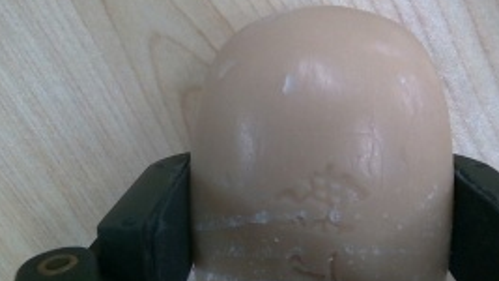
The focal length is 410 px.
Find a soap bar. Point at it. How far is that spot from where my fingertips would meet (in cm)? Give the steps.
Where the fingertips would meet: at (324, 201), depth ≈ 11.2 cm
Soap bar: at (322, 156), depth ≈ 7.3 cm
Forward = object depth - fingertip depth = 7.3 - 11.2 = -3.9 cm
Right of the fingertips ≈ -0.3 cm
Down from the fingertips ≈ -1.1 cm
Distance = √(forward² + right² + down²) = √((-3.9)² + (-0.3)² + (-1.1)²) = 4.1 cm
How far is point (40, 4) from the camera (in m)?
0.101
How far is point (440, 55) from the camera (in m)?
0.099
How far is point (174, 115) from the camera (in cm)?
10.4
